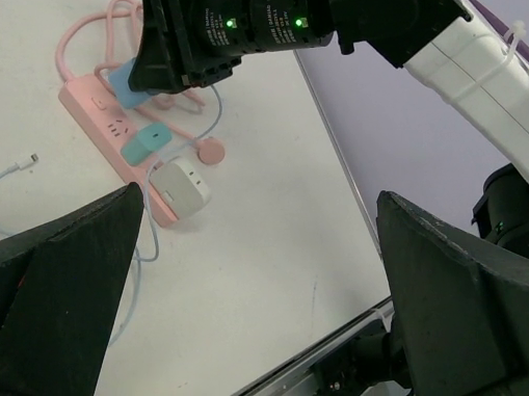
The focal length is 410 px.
Input: Suppose a pointer is wrongly resting on the white adapter instead of the strip. To fix it, should it slide left or right in the picture?
Output: left
Input: If someone accidentally deleted half the image and the strip vanished, which half went, left or right?
Output: left
Input: If an object sitting exactly at the photo's centre swapped places with the white adapter, which way would that object move, right or left?
Output: left
